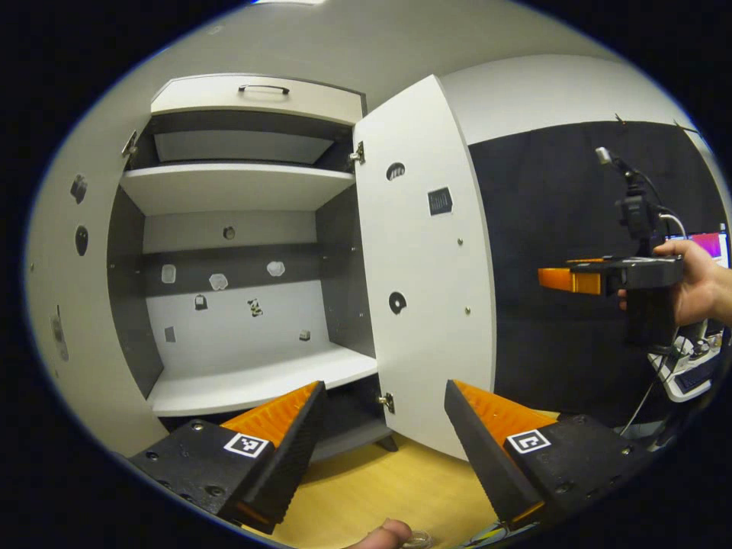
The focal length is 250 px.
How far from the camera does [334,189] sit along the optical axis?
515 mm

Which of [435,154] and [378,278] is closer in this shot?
[435,154]

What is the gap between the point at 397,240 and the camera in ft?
1.220

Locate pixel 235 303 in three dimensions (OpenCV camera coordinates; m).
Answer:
(-0.318, 0.076, 0.527)

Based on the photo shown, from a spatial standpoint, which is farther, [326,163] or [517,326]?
[517,326]

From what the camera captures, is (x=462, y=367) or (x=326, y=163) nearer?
(x=462, y=367)

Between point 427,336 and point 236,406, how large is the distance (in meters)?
0.336

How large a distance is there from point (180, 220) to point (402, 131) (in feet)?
1.784

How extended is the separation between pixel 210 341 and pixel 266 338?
0.483ft

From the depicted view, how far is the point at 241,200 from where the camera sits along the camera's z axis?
0.488 meters

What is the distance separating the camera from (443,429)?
31.4 cm

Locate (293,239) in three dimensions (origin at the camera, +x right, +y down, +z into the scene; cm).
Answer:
(-19.8, -10.9, 63.4)

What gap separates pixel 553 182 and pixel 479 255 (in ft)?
3.596

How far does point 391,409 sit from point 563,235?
1135 mm

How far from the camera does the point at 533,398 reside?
2.626ft

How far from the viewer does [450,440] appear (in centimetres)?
30.4

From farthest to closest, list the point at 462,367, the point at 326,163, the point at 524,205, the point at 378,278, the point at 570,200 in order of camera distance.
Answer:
the point at 524,205
the point at 570,200
the point at 326,163
the point at 378,278
the point at 462,367

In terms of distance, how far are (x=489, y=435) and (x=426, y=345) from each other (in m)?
0.267

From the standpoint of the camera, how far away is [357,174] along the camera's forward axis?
44.9 centimetres

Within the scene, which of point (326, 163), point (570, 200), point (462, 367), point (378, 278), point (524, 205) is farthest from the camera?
point (524, 205)

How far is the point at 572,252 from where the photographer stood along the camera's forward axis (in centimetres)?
85.1

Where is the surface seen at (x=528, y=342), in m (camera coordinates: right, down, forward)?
(0.714, 0.343, 0.864)

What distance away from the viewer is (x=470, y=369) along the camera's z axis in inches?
10.69
